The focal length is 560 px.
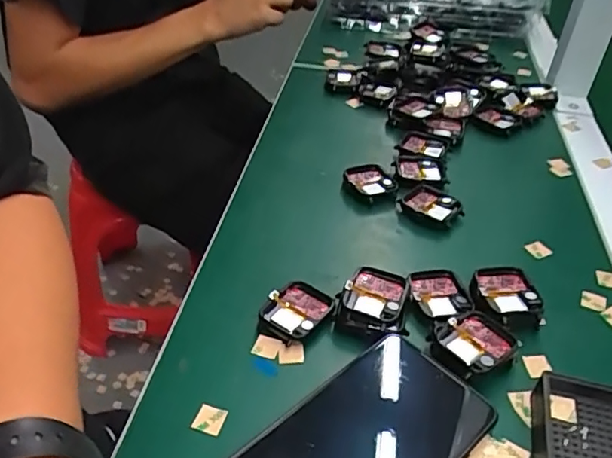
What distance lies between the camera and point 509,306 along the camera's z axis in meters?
0.36

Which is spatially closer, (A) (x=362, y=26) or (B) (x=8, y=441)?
(B) (x=8, y=441)

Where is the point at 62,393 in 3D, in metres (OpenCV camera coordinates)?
(-0.112, 0.076, 0.260)

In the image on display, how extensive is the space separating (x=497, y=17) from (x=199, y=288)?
598 millimetres

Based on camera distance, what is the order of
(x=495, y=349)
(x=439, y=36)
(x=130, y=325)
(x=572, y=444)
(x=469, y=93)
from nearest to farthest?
(x=572, y=444), (x=495, y=349), (x=469, y=93), (x=439, y=36), (x=130, y=325)

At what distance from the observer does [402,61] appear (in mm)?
634

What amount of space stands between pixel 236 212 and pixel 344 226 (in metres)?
0.10

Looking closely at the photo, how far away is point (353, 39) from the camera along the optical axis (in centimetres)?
77.2

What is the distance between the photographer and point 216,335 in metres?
0.35

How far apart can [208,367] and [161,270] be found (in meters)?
1.09

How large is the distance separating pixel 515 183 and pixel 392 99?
0.16 m

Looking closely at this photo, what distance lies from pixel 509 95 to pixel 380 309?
1.194ft

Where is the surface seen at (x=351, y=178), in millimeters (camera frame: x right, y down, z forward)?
(38, -43, 476)

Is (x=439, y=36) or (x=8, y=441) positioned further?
(x=439, y=36)

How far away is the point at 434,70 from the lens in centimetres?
61.3

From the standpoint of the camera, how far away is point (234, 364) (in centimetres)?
33.9

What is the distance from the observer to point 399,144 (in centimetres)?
53.0

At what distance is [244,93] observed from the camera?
3.364ft

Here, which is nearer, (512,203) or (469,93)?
(512,203)

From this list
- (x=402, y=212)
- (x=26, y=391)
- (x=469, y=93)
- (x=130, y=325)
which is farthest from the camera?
(x=130, y=325)

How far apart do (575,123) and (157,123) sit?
553mm

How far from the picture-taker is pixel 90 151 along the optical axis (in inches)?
35.02

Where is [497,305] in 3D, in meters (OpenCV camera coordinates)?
(0.122, 0.049, 0.361)
